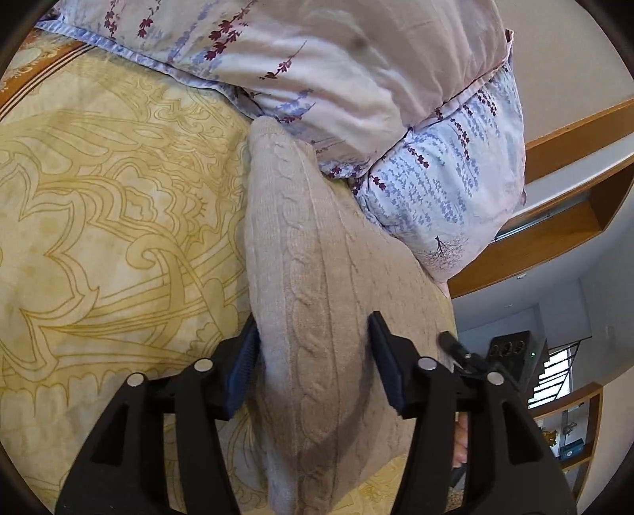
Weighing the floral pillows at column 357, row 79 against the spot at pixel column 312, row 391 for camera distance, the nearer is the spot at pixel column 312, row 391.
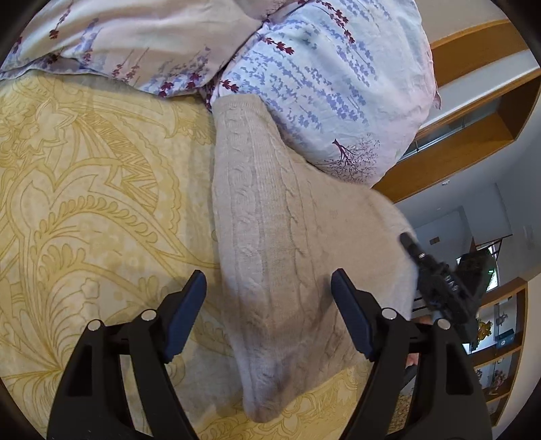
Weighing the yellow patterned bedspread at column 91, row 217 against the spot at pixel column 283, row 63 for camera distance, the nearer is the yellow patterned bedspread at column 91, row 217.
